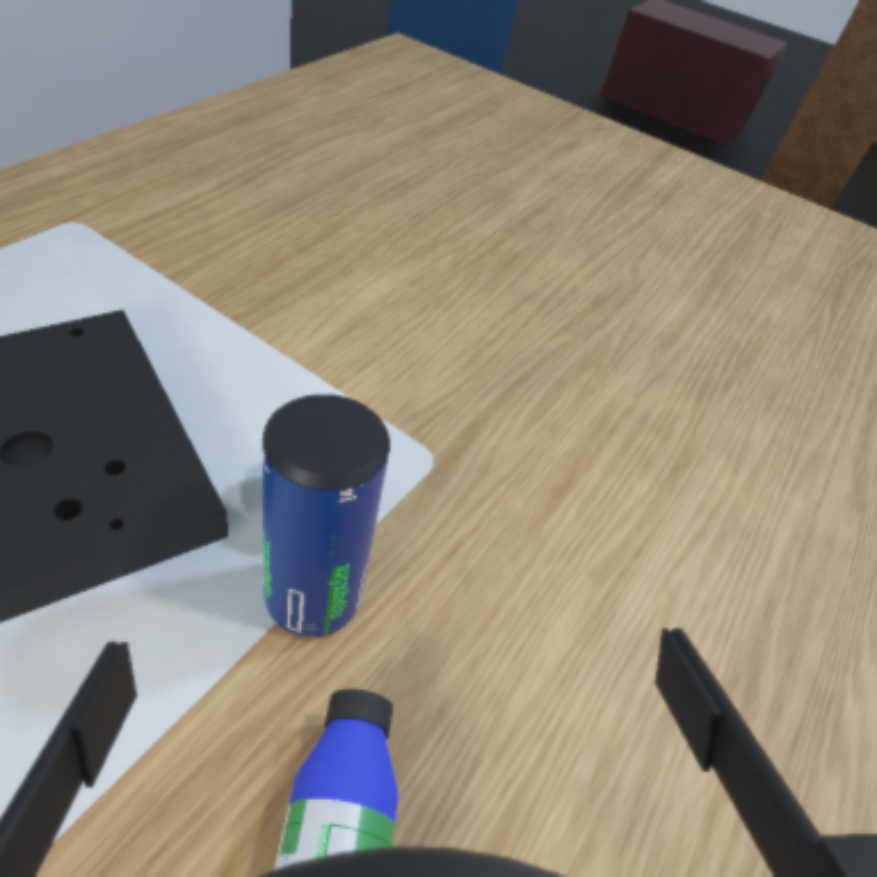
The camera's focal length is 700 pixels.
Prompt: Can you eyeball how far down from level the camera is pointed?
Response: 47°

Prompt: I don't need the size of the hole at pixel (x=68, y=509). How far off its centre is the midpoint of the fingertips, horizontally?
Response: 0.221 meters

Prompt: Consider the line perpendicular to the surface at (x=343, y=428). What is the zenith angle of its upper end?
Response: 0°

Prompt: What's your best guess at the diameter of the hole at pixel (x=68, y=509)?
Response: 0.014 meters

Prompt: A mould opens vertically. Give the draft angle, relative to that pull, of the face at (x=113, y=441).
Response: 90°

